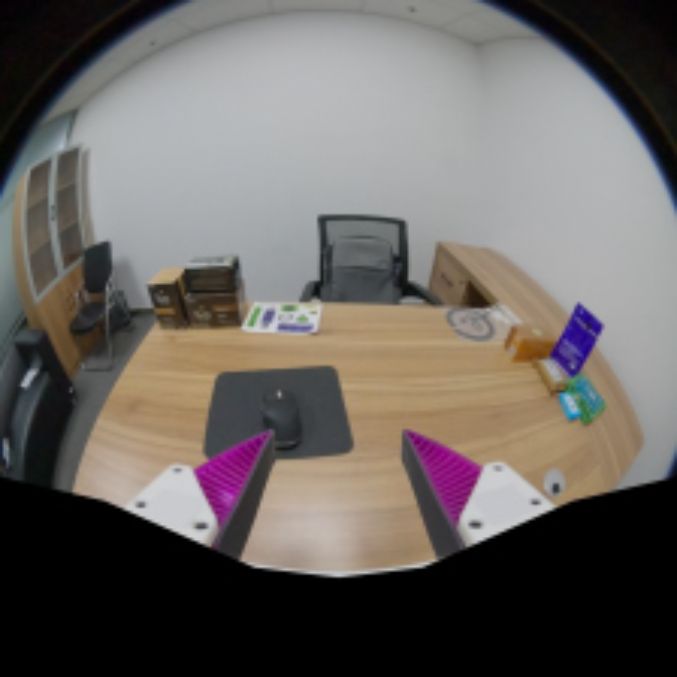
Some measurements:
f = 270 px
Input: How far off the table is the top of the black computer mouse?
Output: It reaches 0.04 m.
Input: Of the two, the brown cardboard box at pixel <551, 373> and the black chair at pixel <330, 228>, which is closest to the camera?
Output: Closer: the brown cardboard box
